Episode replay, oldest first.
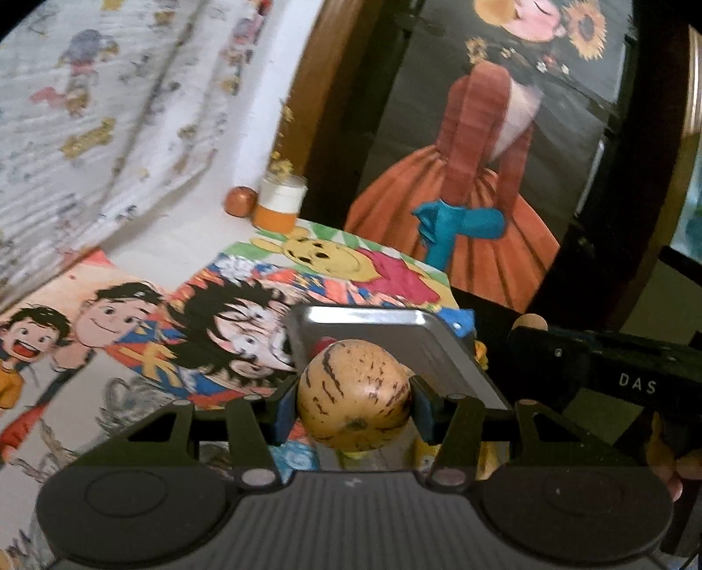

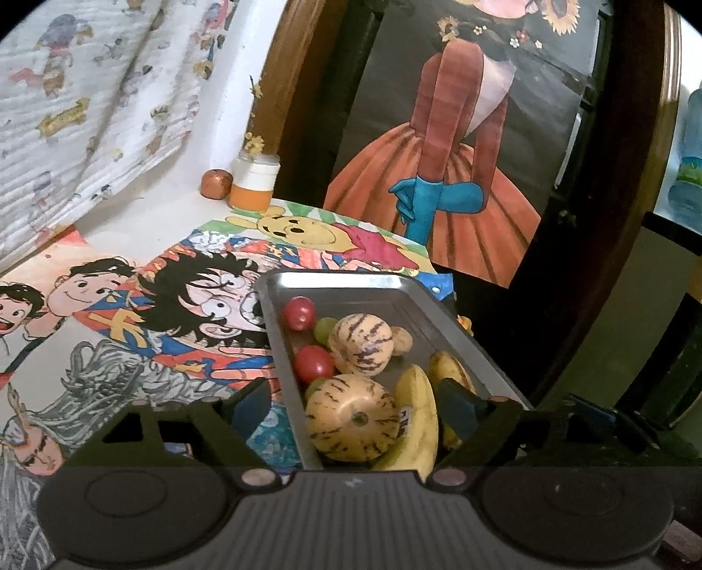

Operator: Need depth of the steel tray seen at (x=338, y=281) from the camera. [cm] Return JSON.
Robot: {"estimate_cm": 38}
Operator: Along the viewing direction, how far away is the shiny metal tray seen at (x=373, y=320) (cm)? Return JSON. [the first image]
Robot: {"estimate_cm": 39}
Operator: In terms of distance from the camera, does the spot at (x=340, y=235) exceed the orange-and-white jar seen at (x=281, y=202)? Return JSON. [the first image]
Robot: {"estimate": true}
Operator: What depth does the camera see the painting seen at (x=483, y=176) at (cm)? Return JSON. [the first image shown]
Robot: {"estimate_cm": 75}
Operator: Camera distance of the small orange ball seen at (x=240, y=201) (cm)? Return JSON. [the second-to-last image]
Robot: {"estimate_cm": 57}
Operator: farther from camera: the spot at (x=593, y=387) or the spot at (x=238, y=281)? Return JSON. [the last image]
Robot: {"estimate": "spot at (x=593, y=387)"}
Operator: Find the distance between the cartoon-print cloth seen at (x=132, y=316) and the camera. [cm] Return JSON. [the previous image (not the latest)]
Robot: {"estimate_cm": 27}
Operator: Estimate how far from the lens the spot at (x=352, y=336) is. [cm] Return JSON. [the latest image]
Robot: {"estimate_cm": 24}
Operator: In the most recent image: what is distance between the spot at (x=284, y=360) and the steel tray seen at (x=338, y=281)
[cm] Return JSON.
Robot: {"estimate_cm": 16}
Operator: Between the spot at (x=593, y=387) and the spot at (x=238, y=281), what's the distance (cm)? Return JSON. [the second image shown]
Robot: {"estimate_cm": 81}
